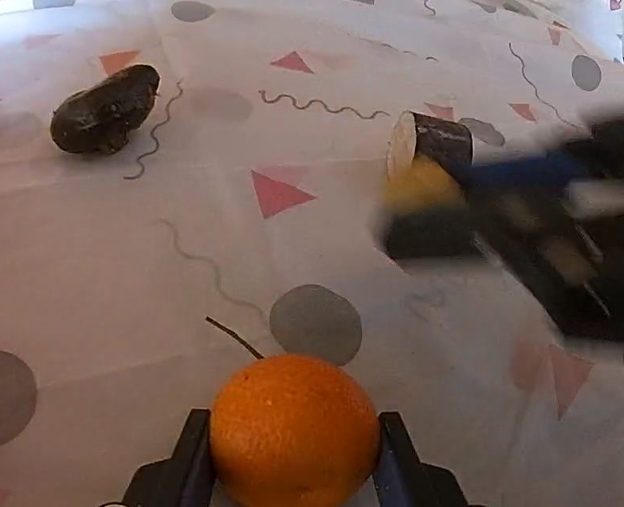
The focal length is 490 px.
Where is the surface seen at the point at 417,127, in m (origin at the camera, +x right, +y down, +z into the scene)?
(0.044, -0.053, 0.197)

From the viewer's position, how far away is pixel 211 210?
0.182 m

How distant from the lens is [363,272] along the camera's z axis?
177 mm

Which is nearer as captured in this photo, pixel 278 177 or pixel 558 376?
pixel 558 376

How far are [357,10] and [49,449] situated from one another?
359 mm

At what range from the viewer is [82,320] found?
137mm

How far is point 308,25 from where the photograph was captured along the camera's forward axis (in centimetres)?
32.4

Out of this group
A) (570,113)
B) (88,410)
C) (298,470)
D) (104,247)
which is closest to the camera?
(298,470)

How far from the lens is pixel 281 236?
181mm

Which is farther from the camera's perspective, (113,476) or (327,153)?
(327,153)

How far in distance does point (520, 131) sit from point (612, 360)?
0.173 meters

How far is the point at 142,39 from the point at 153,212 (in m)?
0.155

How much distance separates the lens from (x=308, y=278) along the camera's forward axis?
170mm

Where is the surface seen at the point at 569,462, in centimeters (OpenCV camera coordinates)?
(8.8, 6.8, 13.7)

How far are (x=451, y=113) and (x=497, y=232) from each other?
198mm

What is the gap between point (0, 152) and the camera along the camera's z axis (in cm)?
17.9

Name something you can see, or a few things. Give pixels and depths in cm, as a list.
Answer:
- patterned tablecloth (377, 29): 34.3 cm

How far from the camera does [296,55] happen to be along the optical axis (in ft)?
0.951
